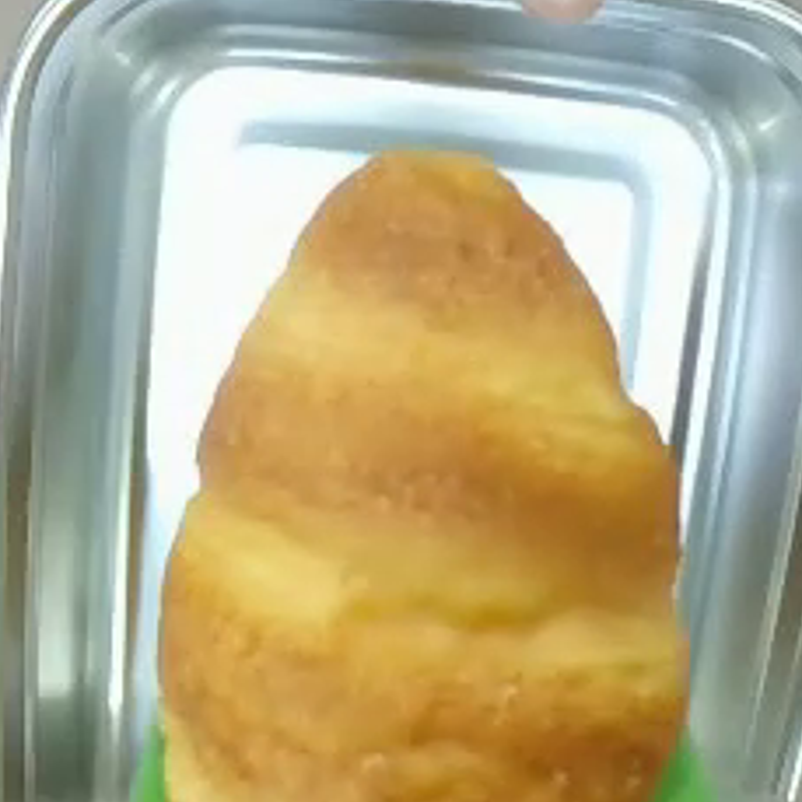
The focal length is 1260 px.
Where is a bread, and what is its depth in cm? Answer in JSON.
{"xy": [418, 639], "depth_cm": 10.4}
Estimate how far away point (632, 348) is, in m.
0.23
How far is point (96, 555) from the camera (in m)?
0.23
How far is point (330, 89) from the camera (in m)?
0.22
